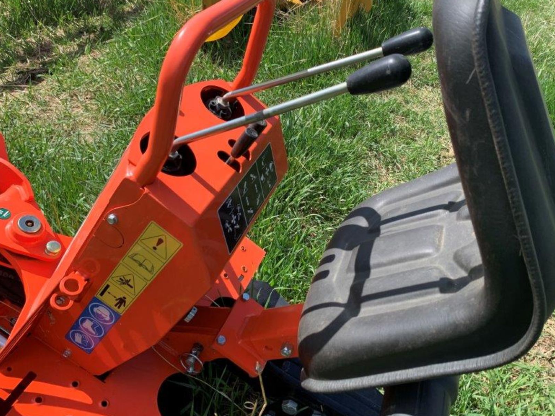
The camera depth at the seat cushion at (392, 285) is 46 inches.
The camera's distance to the metal linkage rod at (353, 86) comes out to 40 inches.
The black control diagram decal at (247, 198) lies at a distance from the seat cushion at (392, 285) of about 10 inches.
